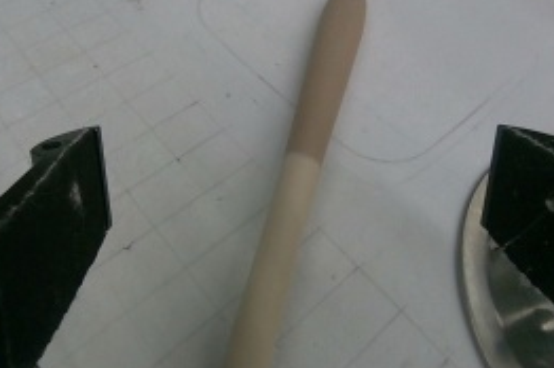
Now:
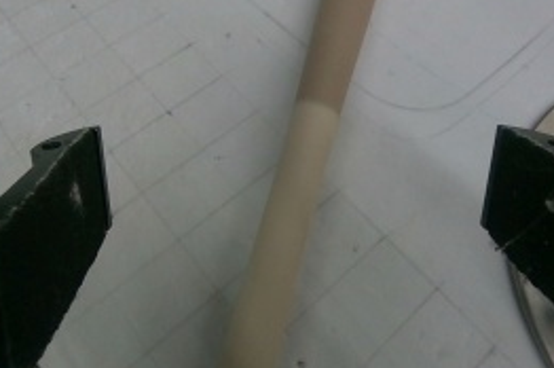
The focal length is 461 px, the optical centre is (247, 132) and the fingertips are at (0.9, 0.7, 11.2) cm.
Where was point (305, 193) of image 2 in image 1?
[295, 225]
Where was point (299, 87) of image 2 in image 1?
[288, 141]
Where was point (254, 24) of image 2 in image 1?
[250, 86]
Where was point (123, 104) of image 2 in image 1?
[139, 151]
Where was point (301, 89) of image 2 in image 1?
[290, 142]
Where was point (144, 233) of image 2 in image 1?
[157, 261]
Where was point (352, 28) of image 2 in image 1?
[332, 93]
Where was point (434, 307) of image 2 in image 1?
[398, 326]
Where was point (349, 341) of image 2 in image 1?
[328, 353]
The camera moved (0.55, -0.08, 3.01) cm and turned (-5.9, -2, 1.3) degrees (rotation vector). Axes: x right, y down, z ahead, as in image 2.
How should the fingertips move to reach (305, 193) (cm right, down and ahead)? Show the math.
Match in image 1: (295, 225)
Lens distortion: small, but the shift is too small to rely on once the turn is undone
Depth by eye ≈ 13.0 cm
Right of the camera = (x − centre x) × depth ÷ focal length = (305 − 247) × 13.0 ÷ 461 = 1.6 cm
Down from the camera = (y − centre y) × depth ÷ focal length = (193 − 132) × 13.0 ÷ 461 = 1.7 cm
From the fingertips = (right, down, depth) − fingertips = (1.6, 1.7, 13.0) − (0.9, 0.7, 11.2) = (0.7, 1.0, 1.8) cm
Between the fingers? maybe
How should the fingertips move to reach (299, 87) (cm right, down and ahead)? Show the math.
Match in image 1: (288, 141)
Lens distortion: small
Corrected for the turn = (288, 141) rotated by (5.9, 2, -1.3) degrees = (304, 92)
Parallax in x = 304 − 299 = 5 px, too small to triangulate
Depth by eye ≈ 15.2 cm
Right of the camera = (x − centre x) × depth ÷ focal length = (299 − 247) × 15.2 ÷ 461 = 1.7 cm
Down from the camera = (y − centre y) × depth ÷ focal length = (87 − 132) × 15.2 ÷ 461 = -1.5 cm
From the fingertips = (right, down, depth) − fingertips = (1.7, -1.5, 15.2) − (0.9, 0.7, 11.2) = (0.8, -2.2, 4.0) cm
Between the fingers? no
